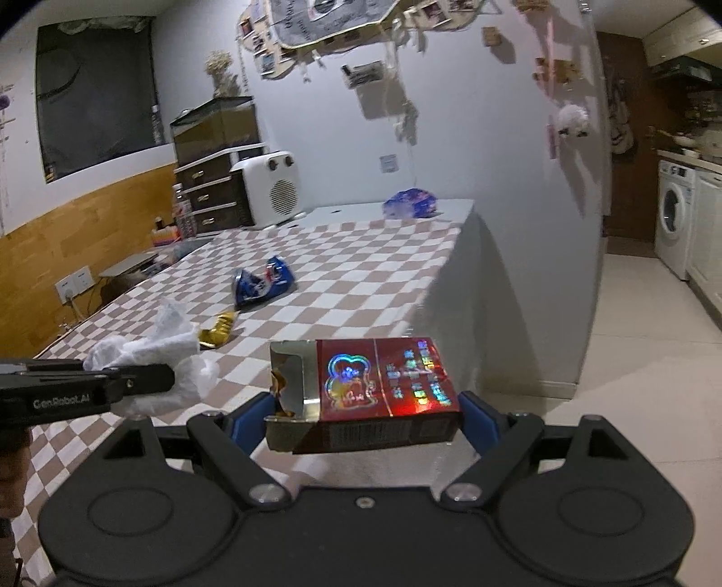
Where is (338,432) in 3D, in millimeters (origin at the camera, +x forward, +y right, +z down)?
(116, -11, 43)

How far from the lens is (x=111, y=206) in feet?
3.391

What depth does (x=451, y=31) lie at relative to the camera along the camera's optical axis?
0.691 m

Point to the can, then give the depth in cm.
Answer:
[262, 282], 48.3 cm

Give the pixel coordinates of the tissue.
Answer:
[149, 357]

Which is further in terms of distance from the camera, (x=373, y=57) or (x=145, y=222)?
(x=145, y=222)

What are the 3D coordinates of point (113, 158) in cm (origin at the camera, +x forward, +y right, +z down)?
(103.3, -111.9, -67.6)

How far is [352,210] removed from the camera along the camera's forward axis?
39.75 inches

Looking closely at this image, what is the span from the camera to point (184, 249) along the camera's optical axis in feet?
3.525

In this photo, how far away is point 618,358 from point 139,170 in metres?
2.315

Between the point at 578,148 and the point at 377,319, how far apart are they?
0.814m

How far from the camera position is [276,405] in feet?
0.394

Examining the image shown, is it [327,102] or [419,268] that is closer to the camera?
[419,268]

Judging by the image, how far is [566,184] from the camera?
0.794 meters

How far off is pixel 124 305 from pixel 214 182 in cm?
59.1

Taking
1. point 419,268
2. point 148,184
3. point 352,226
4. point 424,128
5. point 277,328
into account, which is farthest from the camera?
point 148,184

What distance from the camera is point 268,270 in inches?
19.33

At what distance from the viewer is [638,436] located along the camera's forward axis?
854 millimetres

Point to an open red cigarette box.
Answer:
(375, 389)

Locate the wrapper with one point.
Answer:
(217, 330)

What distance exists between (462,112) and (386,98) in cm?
24.2
